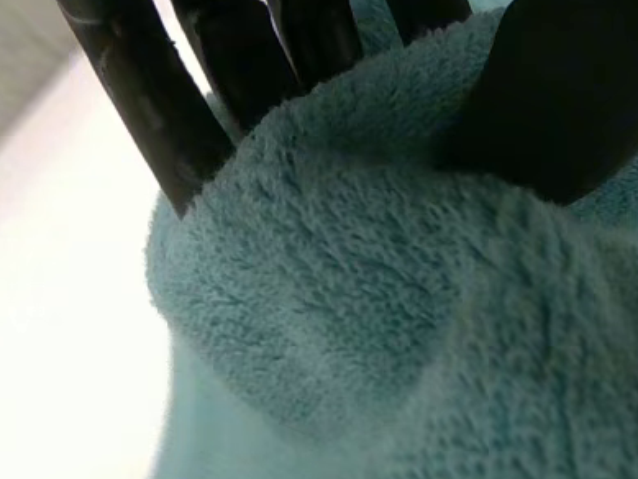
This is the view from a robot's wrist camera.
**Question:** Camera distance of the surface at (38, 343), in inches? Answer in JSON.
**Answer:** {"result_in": 17}

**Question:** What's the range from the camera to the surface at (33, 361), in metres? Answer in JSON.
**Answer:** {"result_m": 0.42}

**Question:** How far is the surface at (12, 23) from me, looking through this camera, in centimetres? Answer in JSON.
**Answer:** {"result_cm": 64}

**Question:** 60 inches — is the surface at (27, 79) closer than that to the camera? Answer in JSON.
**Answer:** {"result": true}

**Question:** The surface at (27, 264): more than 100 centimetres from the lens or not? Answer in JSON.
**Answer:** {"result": false}

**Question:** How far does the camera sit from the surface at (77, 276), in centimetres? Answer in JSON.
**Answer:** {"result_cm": 45}

